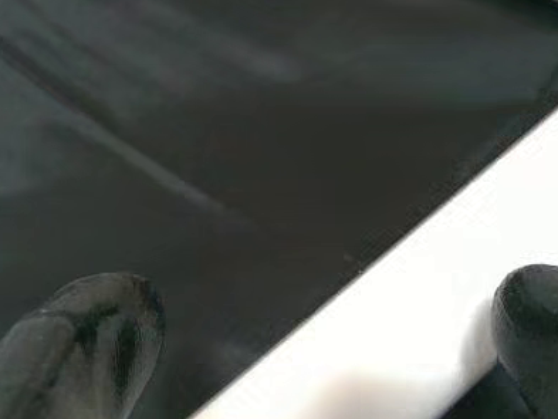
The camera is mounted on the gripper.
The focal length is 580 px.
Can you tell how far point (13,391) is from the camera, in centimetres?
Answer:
6.1
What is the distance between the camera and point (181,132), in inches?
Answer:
7.7
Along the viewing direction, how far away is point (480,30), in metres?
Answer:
0.218
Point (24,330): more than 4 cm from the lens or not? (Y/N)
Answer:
Y
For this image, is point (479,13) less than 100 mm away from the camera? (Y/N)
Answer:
N
